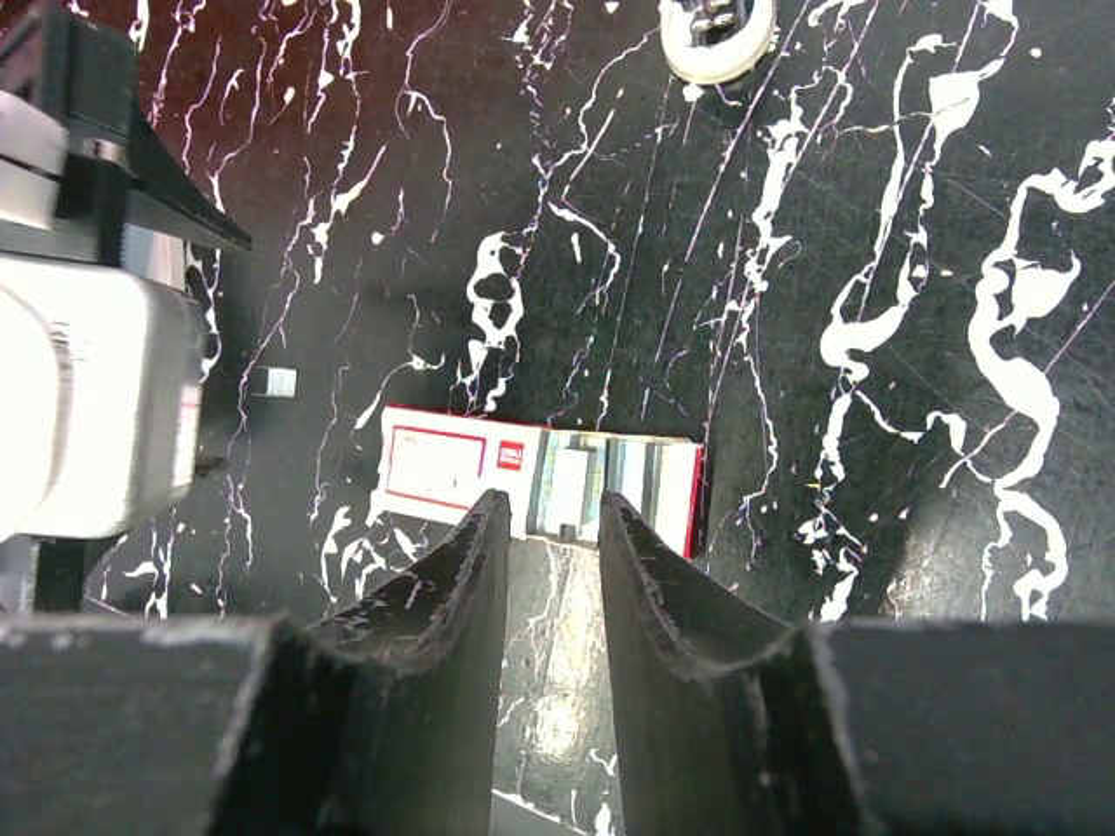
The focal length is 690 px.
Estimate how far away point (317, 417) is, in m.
0.290
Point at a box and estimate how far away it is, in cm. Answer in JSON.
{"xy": [439, 460], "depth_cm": 25.0}
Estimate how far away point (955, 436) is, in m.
0.194
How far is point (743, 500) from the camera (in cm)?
21.7
